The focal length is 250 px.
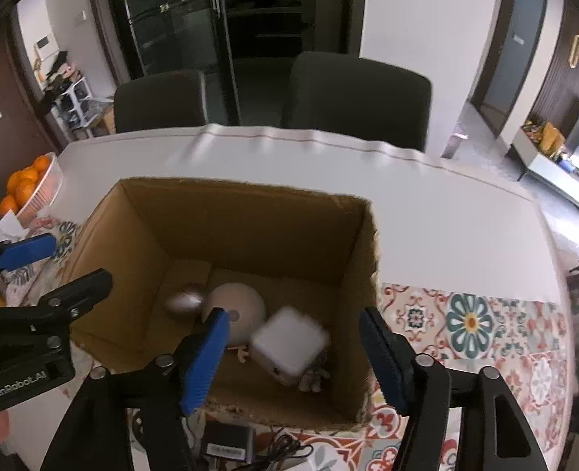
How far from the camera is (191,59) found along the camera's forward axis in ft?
3.872

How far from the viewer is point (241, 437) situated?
6.94 inches

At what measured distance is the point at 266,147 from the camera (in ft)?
1.445

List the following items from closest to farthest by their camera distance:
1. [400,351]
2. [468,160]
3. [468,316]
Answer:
[400,351] < [468,316] < [468,160]

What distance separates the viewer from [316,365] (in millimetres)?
215

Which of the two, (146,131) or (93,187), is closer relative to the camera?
(93,187)

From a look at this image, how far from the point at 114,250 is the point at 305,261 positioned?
19.6 cm

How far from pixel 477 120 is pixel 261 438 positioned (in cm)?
333.4

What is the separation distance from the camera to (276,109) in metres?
1.843

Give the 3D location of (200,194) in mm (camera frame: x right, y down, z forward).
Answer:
(-72, -34, 188)

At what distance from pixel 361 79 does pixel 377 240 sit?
0.544m

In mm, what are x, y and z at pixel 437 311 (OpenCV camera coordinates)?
(191, 96, 266)

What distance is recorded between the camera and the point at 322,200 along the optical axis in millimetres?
171

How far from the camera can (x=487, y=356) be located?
0.222 metres

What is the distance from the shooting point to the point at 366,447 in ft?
0.603

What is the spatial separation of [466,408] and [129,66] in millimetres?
2037

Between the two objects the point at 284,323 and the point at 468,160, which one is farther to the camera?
the point at 468,160
